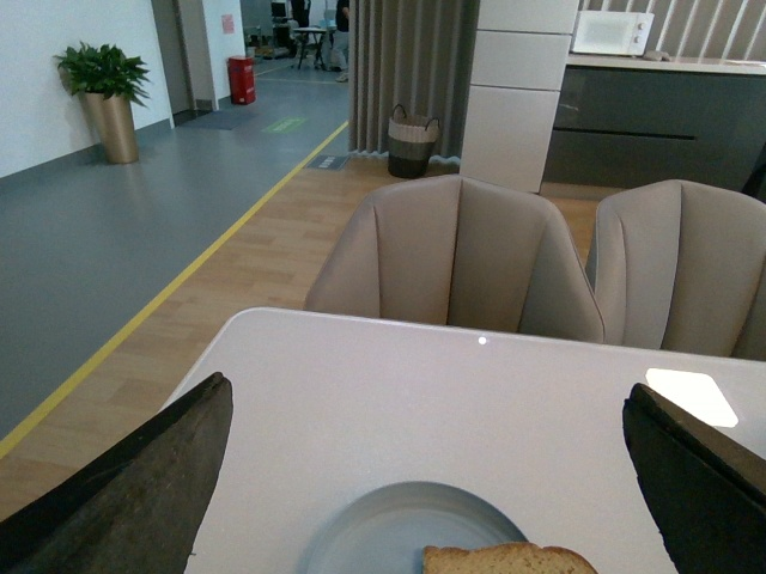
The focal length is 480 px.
jaw tip to the plate at (376, 532) distance (mm) = 386
